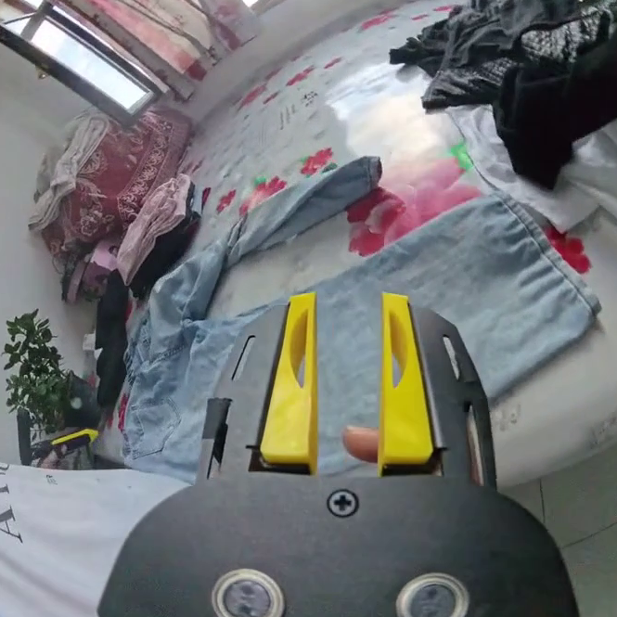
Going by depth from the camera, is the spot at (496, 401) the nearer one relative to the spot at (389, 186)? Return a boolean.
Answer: true
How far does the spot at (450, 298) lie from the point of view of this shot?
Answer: approx. 308mm
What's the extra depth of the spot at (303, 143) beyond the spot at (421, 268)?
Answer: approx. 336mm
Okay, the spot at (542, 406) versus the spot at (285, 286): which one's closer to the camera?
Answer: the spot at (542, 406)
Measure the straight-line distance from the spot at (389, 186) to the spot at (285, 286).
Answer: approx. 271mm
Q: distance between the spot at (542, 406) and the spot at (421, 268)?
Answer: approx. 240mm
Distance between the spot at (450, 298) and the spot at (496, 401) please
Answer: approx. 142mm
